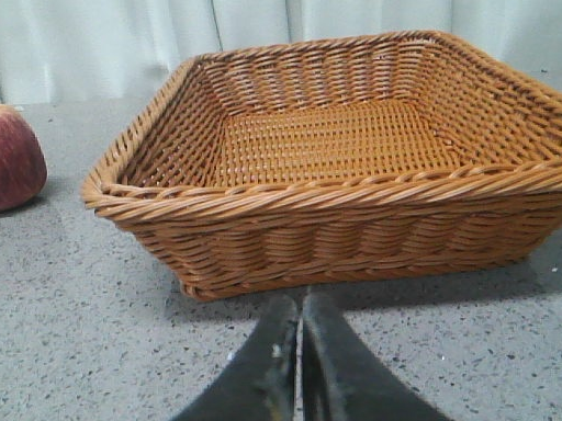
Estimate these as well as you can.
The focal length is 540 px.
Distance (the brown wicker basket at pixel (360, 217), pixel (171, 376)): 10 cm
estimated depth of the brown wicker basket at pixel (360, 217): 22 cm
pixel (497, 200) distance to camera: 21 cm
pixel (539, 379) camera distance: 20 cm
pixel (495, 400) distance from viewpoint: 19 cm
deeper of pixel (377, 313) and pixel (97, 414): pixel (377, 313)
